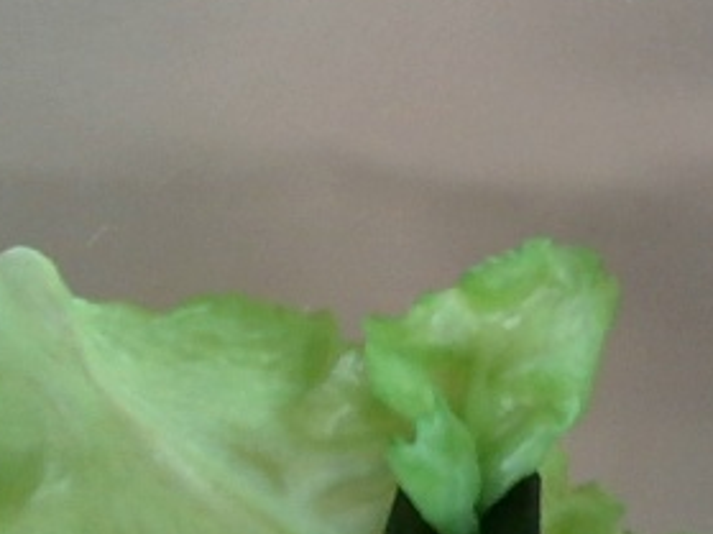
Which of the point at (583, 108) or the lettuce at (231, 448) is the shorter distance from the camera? lettuce at (231, 448)
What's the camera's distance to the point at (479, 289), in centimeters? 15.9
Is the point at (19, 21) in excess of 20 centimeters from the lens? yes
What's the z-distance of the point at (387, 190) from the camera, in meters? 0.279
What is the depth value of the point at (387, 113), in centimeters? 27.0
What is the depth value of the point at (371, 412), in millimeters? 163
